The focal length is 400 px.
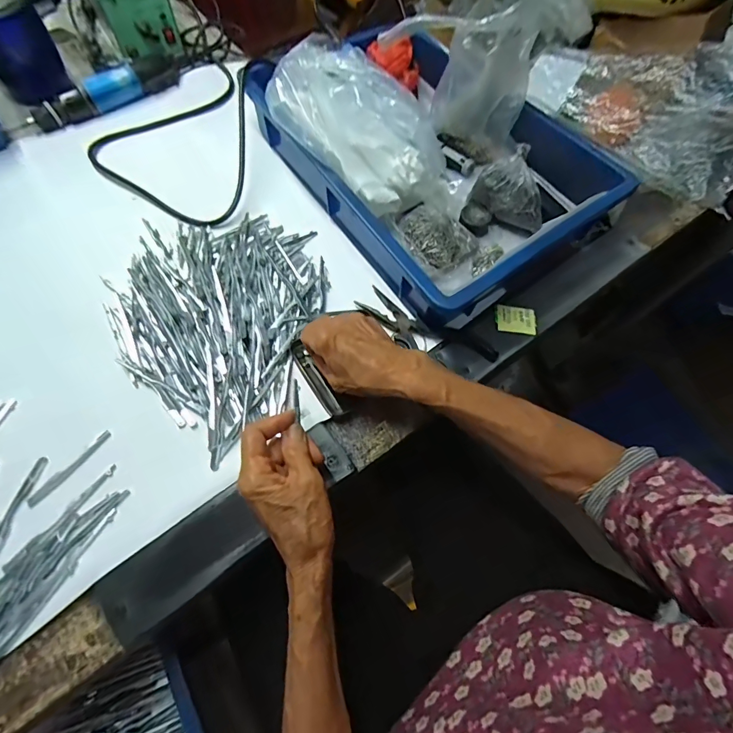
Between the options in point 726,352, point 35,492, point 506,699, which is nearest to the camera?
point 506,699

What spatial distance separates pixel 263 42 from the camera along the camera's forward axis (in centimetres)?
90.7

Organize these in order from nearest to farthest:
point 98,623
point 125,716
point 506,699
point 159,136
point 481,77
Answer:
1. point 506,699
2. point 98,623
3. point 125,716
4. point 481,77
5. point 159,136

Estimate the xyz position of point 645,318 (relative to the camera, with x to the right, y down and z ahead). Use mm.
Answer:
(819, -141, 1183)

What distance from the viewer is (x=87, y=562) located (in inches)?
13.05

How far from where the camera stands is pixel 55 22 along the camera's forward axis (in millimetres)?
667

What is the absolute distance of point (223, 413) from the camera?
1.261 ft

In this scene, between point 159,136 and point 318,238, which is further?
point 159,136

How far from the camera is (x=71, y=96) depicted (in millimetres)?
546

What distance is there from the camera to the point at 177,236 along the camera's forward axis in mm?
486

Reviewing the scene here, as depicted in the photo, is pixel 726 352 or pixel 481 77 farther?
pixel 726 352

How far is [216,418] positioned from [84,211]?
33.7 cm

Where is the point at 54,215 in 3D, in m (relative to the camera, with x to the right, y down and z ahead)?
(-0.378, -0.183, 0.488)

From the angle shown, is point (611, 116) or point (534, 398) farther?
point (534, 398)

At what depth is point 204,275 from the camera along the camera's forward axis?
43.3 centimetres

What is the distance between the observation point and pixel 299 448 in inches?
12.17

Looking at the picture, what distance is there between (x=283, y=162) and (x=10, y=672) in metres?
0.590

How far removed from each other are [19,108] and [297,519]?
72.6 centimetres

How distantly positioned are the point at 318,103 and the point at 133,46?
408 mm

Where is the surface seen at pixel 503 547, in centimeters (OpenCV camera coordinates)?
(18.3, 24.2, 53.9)

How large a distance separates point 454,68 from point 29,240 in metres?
0.565

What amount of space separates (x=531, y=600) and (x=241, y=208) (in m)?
0.522

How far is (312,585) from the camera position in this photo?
27.4cm
